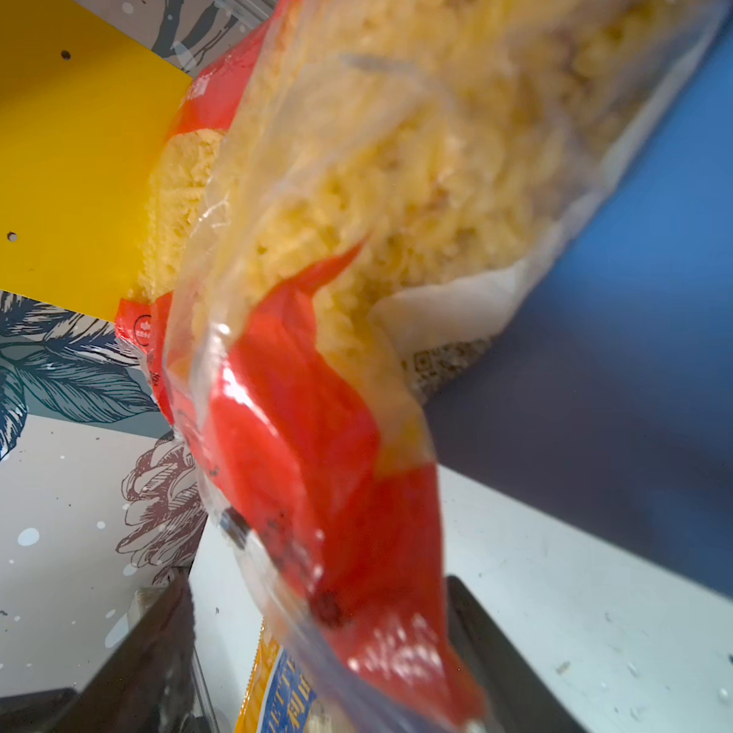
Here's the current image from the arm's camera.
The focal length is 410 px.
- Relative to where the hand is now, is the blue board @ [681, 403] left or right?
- right
